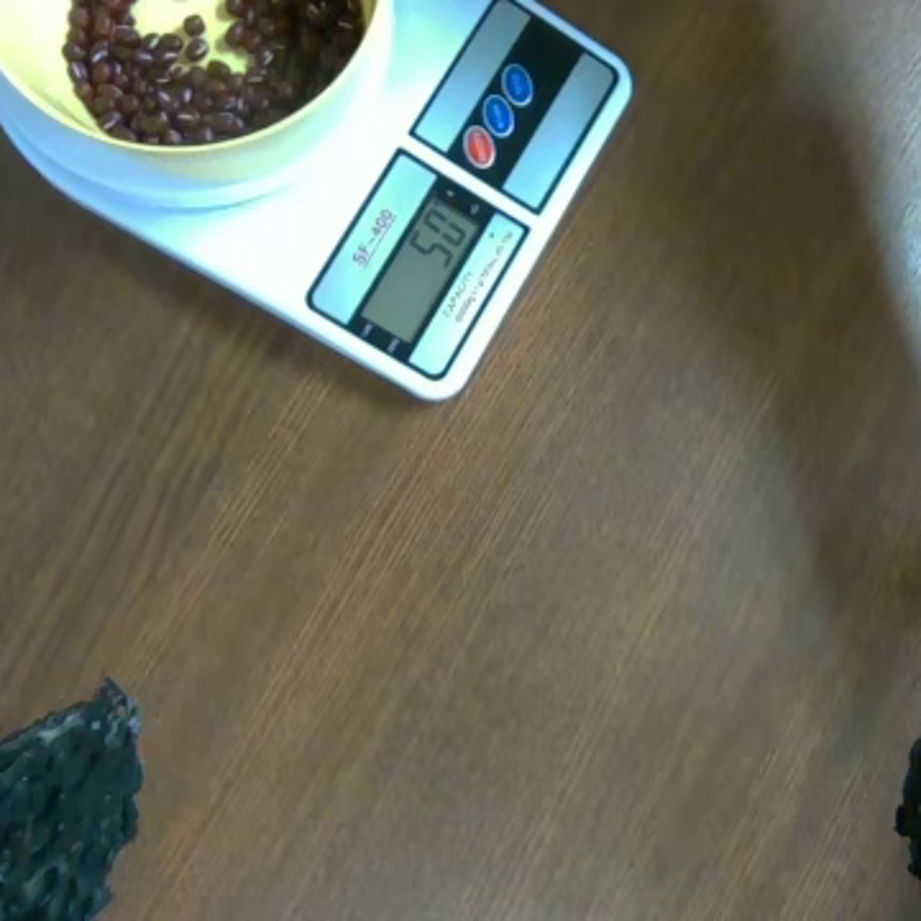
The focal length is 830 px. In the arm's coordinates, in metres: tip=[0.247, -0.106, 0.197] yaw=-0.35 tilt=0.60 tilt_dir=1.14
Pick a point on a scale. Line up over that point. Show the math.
Scale: pixel (385, 251)
Where the gripper would land: (498, 637)
Error right in the image: about -0.043 m
Error up in the image: about 0.136 m
Image right, in the arm's axes = (cos(yaw), sin(yaw)) = (cos(-0.35), sin(-0.35)) = (0.939, -0.343)
Image up, in the arm's axes = (-sin(yaw), cos(yaw)) = (0.343, 0.939)
Move = error right * image right + error up * image up = -0.043 * (0.939, -0.343) + 0.136 * (0.343, 0.939) = (0.006, 0.142) m
Goal = tip + move = (0.247, -0.106) + (0.006, 0.142) = (0.253, 0.036) m
Length of the move = sqrt(0.006^2 + 0.142^2) = 0.142 m
Lined up before the move (within 0.02 m)? 0.142 >= 0.02, so no
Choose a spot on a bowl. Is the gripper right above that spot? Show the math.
Bowl: pixel (231, 170)
Where the gripper would land: (498, 637)
Error right in the image: about -0.088 m
Error up in the image: about 0.148 m
Image right, in the arm's axes = (cos(yaw), sin(yaw)) = (cos(-0.35), sin(-0.35)) = (0.939, -0.343)
Image up, in the arm's axes = (-sin(yaw), cos(yaw)) = (0.343, 0.939)
Move = error right * image right + error up * image up = -0.088 * (0.939, -0.343) + 0.148 * (0.343, 0.939) = (-0.032, 0.169) m
Goal = tip + move = (0.247, -0.106) + (-0.032, 0.169) = (0.215, 0.063) m
Length of the move = sqrt((-0.032)^2 + 0.169^2) = 0.172 m
Lined up (within 0.02 m)? 0.172 >= 0.02, so no
